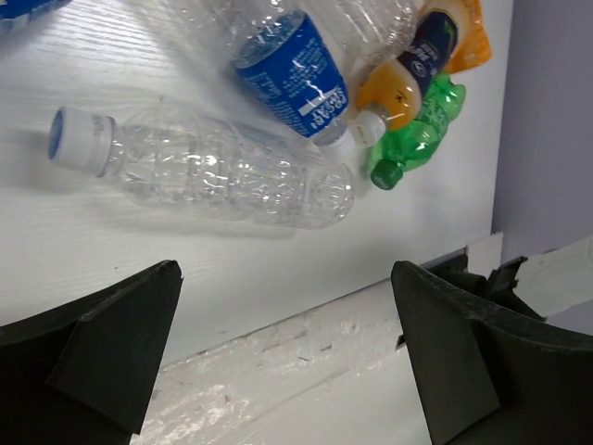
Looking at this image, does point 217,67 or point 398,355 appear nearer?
point 217,67

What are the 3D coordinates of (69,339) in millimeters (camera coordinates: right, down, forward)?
(-51, 25, 81)

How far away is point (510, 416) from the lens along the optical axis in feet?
0.23

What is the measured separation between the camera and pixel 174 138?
0.25 metres

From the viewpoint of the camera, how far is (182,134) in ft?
0.82

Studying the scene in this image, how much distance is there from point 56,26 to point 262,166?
0.15 meters

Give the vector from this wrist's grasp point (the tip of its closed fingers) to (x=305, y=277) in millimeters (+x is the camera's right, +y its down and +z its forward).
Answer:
(12, 33, 211)

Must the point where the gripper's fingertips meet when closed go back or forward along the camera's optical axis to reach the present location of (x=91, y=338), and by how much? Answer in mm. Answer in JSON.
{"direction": "back", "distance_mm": 61}

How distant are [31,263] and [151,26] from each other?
160 millimetres

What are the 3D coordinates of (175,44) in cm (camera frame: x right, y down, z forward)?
(-8.2, -12.2, 23.9)

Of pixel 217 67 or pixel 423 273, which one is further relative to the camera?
pixel 217 67

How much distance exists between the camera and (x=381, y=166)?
1.258 ft

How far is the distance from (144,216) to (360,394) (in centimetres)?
36.5

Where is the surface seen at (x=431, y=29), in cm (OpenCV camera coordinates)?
(13.6, -20.5, 37.0)

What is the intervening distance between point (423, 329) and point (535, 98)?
763 millimetres

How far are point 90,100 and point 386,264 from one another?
0.37m

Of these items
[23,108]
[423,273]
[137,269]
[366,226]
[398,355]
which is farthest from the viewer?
[398,355]

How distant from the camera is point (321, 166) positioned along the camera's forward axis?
32.7cm

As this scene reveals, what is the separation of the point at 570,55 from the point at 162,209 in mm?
765

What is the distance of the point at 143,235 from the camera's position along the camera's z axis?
242 millimetres

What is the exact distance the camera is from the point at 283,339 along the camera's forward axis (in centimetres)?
34.9

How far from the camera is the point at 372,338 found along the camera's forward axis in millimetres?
465

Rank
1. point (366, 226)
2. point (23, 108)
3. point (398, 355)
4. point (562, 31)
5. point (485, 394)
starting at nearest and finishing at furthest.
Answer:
point (485, 394)
point (23, 108)
point (366, 226)
point (398, 355)
point (562, 31)

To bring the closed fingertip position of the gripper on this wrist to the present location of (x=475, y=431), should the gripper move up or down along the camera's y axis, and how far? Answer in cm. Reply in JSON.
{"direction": "down", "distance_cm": 3.1}

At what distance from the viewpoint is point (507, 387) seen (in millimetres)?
69

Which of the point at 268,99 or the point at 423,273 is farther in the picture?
the point at 268,99

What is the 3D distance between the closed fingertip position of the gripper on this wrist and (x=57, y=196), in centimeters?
14.7
